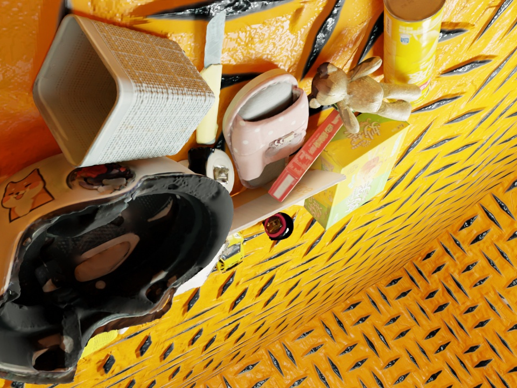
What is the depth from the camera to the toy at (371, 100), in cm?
64.7
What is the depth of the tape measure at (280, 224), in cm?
98.5
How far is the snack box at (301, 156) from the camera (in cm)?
71.0
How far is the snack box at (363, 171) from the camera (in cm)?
88.1
